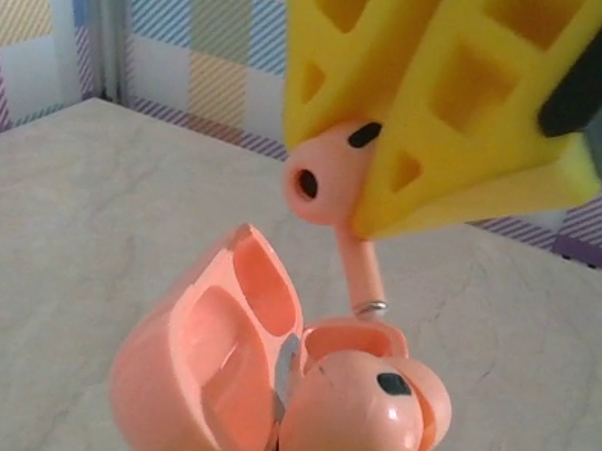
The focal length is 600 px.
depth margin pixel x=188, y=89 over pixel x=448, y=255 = 24.2 cm
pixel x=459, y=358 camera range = 48.0 cm
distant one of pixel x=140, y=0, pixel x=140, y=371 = Pixel x=140, y=0
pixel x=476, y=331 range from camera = 51.3 cm
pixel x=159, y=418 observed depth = 6.2 cm
